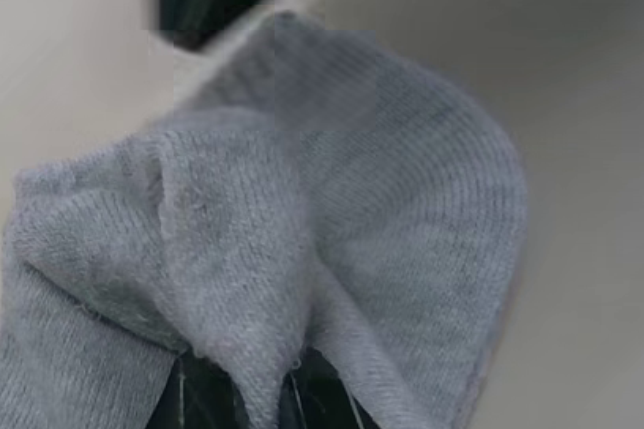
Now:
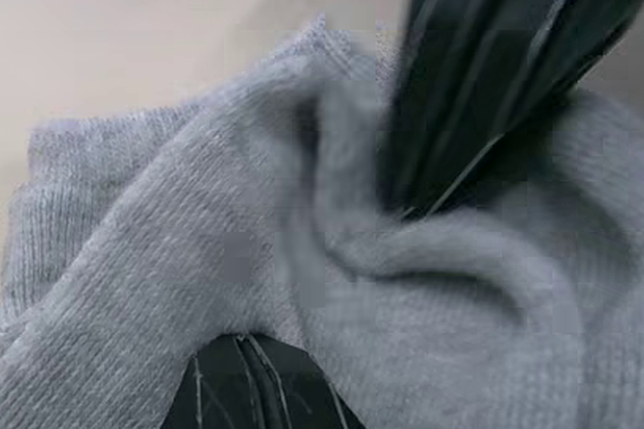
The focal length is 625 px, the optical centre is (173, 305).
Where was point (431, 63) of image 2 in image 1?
moved
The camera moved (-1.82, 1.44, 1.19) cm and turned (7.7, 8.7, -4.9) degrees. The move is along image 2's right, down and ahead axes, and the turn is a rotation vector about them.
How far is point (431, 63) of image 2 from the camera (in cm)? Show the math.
Same point in image 1: it moved, so can't triangulate
Depth by eye ≈ 9.2 cm
